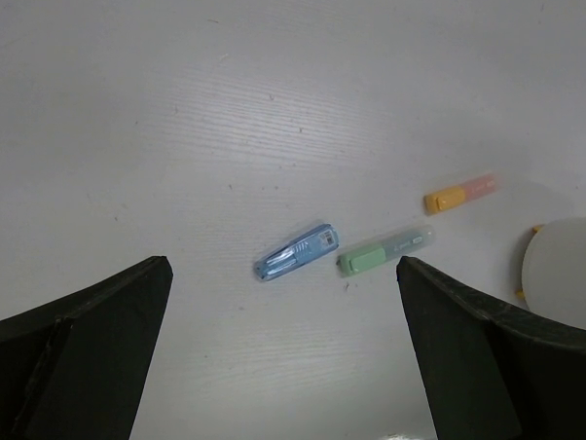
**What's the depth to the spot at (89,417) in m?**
0.093 meters

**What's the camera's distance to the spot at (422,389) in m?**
0.425 meters

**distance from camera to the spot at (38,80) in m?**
0.287 meters

